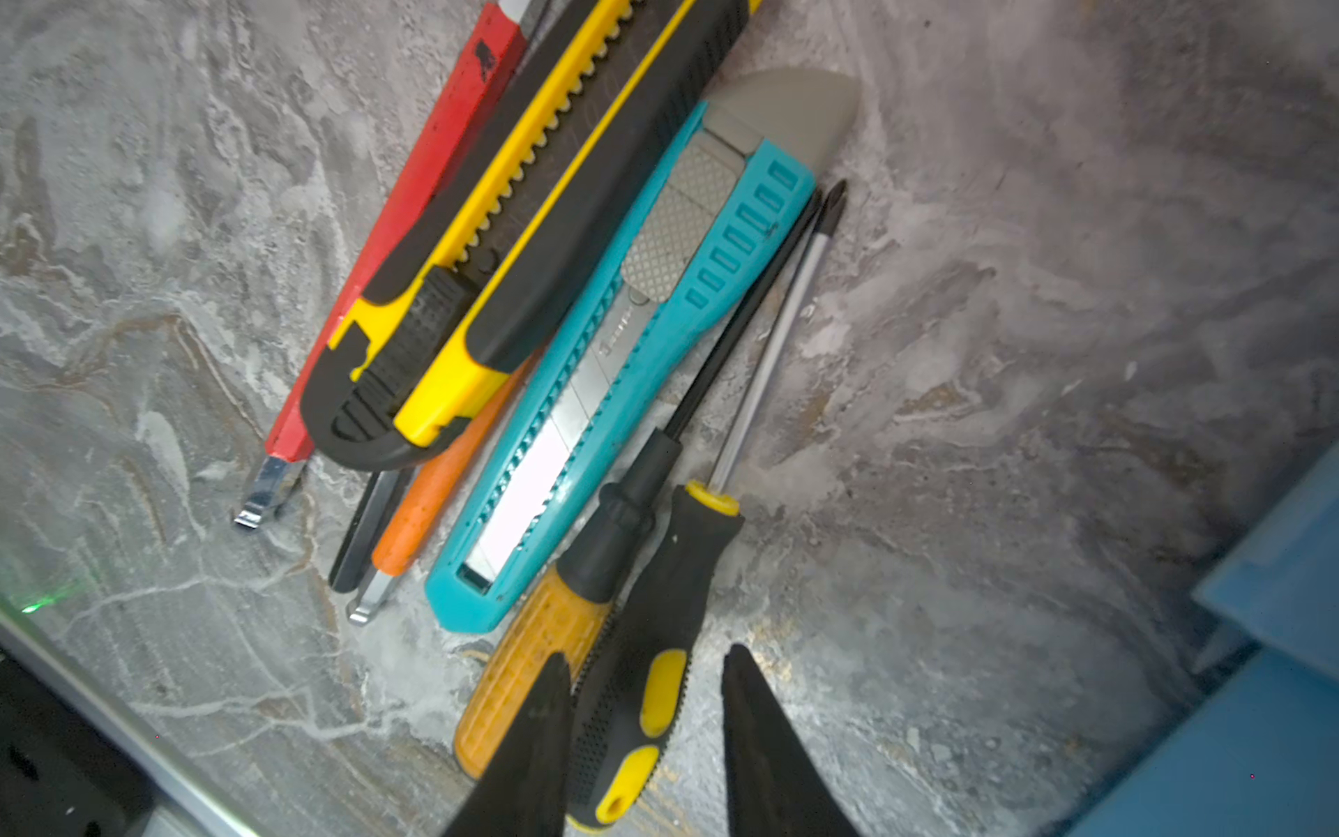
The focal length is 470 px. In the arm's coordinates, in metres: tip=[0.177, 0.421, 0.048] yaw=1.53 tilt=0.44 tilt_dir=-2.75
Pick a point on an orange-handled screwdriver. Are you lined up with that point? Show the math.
Orange-handled screwdriver: pixel (528, 653)
Spot straight below the gripper: (644, 637)
Gap right in the image ≈ -0.029 m
Gap up in the image ≈ -0.007 m
Image right, in the arm's axes = (cos(yaw), sin(yaw)) = (cos(1.53), sin(1.53)) = (0.041, 0.999)
Image up, in the arm's axes = (-sin(yaw), cos(yaw)) = (-0.999, 0.041)
Move = gap right × image right + gap up × image up = -0.029 × (0.041, 0.999) + (-0.007) × (-0.999, 0.041) = (0.006, -0.029) m
New position = tip + move = (0.177, 0.421) + (0.006, -0.029) = (0.183, 0.392) m
Length of the move = √(0.006² + (-0.029)²) = 0.030 m
Lined up (within 0.02 m)? 0.030 ≥ 0.02, so no
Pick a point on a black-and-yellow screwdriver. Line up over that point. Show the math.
Black-and-yellow screwdriver: pixel (674, 579)
Spot straight below the gripper: (644, 637)
Gap right in the image ≈ 0.007 m
Gap up in the image ≈ 0.011 m
Image right, in the arm's axes = (cos(yaw), sin(yaw)) = (cos(1.53), sin(1.53)) = (0.041, 0.999)
Image up, in the arm's axes = (-sin(yaw), cos(yaw)) = (-0.999, 0.041)
Move = gap right × image right + gap up × image up = 0.007 × (0.041, 0.999) + 0.011 × (-0.999, 0.041) = (-0.011, 0.007) m
New position = tip + move = (0.177, 0.421) + (-0.011, 0.007) = (0.166, 0.428) m
Length of the move = √((-0.011)² + 0.007²) = 0.013 m
Lined up before moving (within 0.02 m)? 0.013 < 0.02, so yes
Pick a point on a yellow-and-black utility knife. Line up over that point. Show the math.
Yellow-and-black utility knife: pixel (522, 217)
Spot straight below the gripper: (644, 637)
Gap right in the image ≈ -0.028 m
Gap up in the image ≈ 0.090 m
Image right, in the arm's axes = (cos(yaw), sin(yaw)) = (cos(1.53), sin(1.53)) = (0.041, 0.999)
Image up, in the arm's axes = (-sin(yaw), cos(yaw)) = (-0.999, 0.041)
Move = gap right × image right + gap up × image up = -0.028 × (0.041, 0.999) + 0.090 × (-0.999, 0.041) = (-0.091, -0.024) m
New position = tip + move = (0.177, 0.421) + (-0.091, -0.024) = (0.086, 0.397) m
Length of the move = √((-0.091)² + (-0.024)²) = 0.094 m
Lined up before moving (within 0.02 m)? 0.094 ≥ 0.02, so no
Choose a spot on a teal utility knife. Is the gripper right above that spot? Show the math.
Teal utility knife: pixel (616, 363)
Spot straight below the gripper: (644, 637)
Gap right in the image ≈ -0.009 m
Gap up in the image ≈ 0.060 m
Image right, in the arm's axes = (cos(yaw), sin(yaw)) = (cos(1.53), sin(1.53)) = (0.041, 0.999)
Image up, in the arm's axes = (-sin(yaw), cos(yaw)) = (-0.999, 0.041)
Move = gap right × image right + gap up × image up = -0.009 × (0.041, 0.999) + 0.060 × (-0.999, 0.041) = (-0.060, -0.007) m
New position = tip + move = (0.177, 0.421) + (-0.060, -0.007) = (0.117, 0.414) m
Length of the move = √((-0.060)² + (-0.007)²) = 0.060 m
Lined up (within 0.02 m)? 0.060 ≥ 0.02, so no
